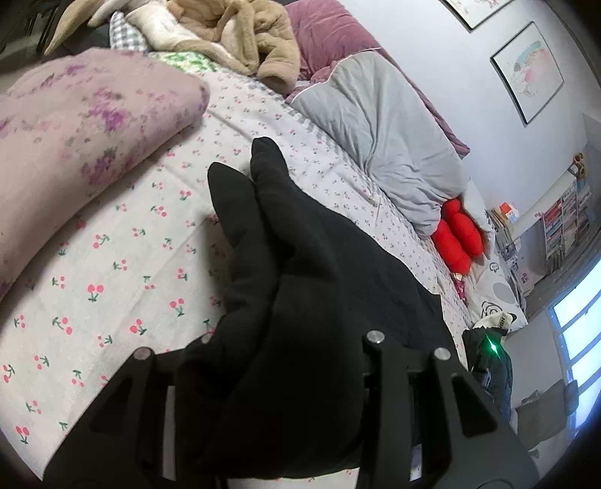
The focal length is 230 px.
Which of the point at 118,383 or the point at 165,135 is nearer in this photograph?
the point at 118,383

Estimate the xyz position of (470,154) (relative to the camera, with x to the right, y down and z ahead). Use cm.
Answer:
(103.2, -48.0, 97.2)

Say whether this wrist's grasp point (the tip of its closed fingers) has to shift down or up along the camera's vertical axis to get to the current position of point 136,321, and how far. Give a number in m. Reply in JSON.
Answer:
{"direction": "down", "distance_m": 0.028}

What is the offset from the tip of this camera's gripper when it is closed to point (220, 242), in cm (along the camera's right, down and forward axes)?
(-7.5, -2.9, 10.5)

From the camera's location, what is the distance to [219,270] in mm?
217

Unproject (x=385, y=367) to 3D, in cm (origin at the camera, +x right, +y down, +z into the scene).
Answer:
(3.0, 4.2, 6.1)

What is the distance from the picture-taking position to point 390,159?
27.94 inches

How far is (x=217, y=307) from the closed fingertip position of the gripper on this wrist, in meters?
0.095

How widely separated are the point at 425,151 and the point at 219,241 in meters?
0.899

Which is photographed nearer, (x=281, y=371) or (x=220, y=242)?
(x=281, y=371)

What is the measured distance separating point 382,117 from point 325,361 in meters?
0.820

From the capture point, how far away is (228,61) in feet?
1.606

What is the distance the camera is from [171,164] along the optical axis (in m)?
0.240

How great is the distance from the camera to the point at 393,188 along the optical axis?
726 millimetres

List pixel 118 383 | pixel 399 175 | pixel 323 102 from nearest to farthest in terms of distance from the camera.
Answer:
1. pixel 118 383
2. pixel 323 102
3. pixel 399 175

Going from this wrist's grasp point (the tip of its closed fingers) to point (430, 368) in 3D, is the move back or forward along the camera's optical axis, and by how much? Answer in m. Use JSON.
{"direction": "back", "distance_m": 0.068}

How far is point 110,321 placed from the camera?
0.121 m

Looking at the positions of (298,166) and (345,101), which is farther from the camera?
(345,101)

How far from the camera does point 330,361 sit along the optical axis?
0.063 meters

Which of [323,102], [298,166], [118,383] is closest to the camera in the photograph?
[118,383]

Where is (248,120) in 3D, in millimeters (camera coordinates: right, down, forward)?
(-81, -217, 384)

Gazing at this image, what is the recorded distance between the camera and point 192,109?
246mm

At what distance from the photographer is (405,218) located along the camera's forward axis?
778mm

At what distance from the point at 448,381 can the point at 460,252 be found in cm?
109.4

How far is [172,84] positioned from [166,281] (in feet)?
0.791

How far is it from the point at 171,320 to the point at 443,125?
127.1 cm
